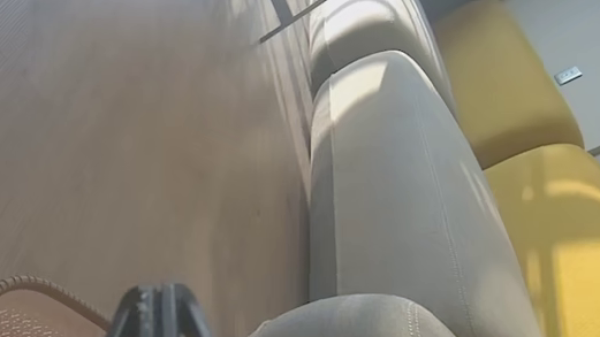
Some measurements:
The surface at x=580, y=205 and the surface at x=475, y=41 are 1.11 m apart.
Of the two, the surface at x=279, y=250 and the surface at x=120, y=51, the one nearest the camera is the surface at x=120, y=51.
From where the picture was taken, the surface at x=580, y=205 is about 1.85 m away.
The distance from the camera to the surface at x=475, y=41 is 2.73 m.
